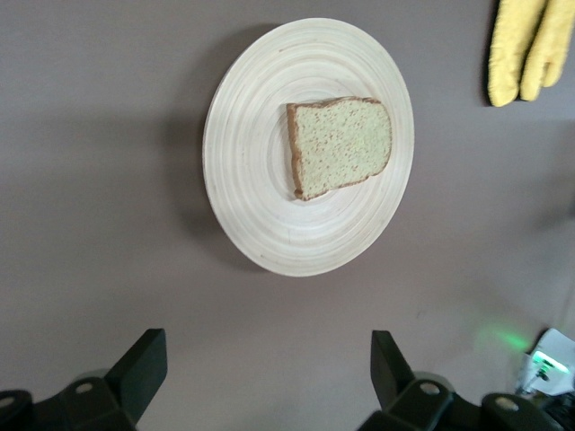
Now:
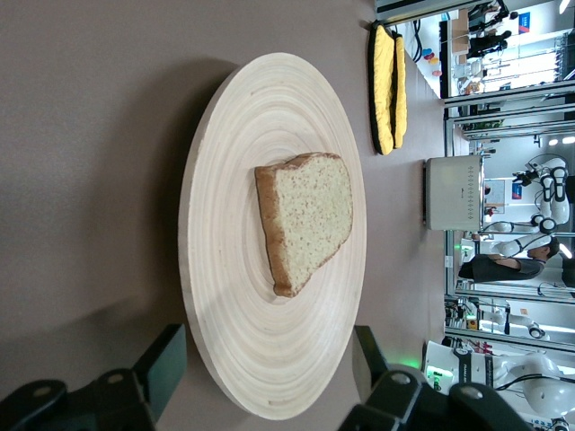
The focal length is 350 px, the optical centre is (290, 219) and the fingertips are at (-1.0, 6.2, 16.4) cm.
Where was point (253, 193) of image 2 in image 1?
[284, 122]
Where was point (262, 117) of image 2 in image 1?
[296, 66]
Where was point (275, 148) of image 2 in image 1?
[311, 90]
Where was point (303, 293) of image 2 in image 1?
[323, 203]
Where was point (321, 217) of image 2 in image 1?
[347, 149]
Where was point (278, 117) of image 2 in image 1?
[315, 66]
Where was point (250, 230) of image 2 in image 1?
[276, 146]
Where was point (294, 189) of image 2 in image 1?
[317, 122]
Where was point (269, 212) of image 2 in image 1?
[292, 136]
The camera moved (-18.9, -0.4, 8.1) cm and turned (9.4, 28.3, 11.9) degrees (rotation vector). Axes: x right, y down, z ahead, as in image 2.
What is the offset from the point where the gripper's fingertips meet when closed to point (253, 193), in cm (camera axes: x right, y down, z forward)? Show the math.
Same point in image 1: (284, 122)
Lens distortion: small
Corrected for the turn = (284, 122) rotated by (-9.4, -28.3, -11.9) degrees = (80, 196)
Shift in x = 80 - 253 = -173 px
Pixels from centre = 80 - 290 = -210 px
Depth = (focal length × move right - pixels from centre × move ahead) / shift = (350 × (-18.9) - (-210) × 8.1) / (-173) = (-6615 - (-1701)) / (-173) = -4914 / (-173) = 28.4 cm
Right of the camera = (x - centre x) × depth / focal length = (253 - 290) × 28.4 / 350 = -3.0 cm
Down from the camera = (y - centre y) × depth / focal length = (193 - 219) × 28.4 / 350 = -2.1 cm
From the fingertips = (right, down, depth) - fingertips = (-3.0, -2.1, 28.4) - (-1.0, 6.2, 16.4) = (-2.0, -8.3, 12.0) cm
Would the fingertips close on that exact spot? no
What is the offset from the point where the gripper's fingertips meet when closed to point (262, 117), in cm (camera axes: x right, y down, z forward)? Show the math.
Same point in image 1: (296, 66)
Lens distortion: small
Corrected for the turn = (296, 66) rotated by (-9.4, -28.3, -11.9) degrees = (85, 136)
Shift in x = 85 - 262 = -177 px
Pixels from centre = 85 - 290 = -205 px
Depth = (focal length × move right - pixels from centre × move ahead) / shift = (350 × (-18.9) - (-205) × 8.1) / (-177) = (-6615 - (-1660.5)) / (-177) = -4954.5 / (-177) = 28.0 cm
Right of the camera = (x - centre x) × depth / focal length = (262 - 290) × 28.0 / 350 = -2.2 cm
Down from the camera = (y - centre y) × depth / focal length = (117 - 219) × 28.0 / 350 = -8.2 cm
From the fingertips = (right, down, depth) - fingertips = (-2.2, -8.2, 28.0) - (-1.0, 6.2, 16.4) = (-1.2, -14.4, 11.6) cm
Would the fingertips close on that exact spot? no
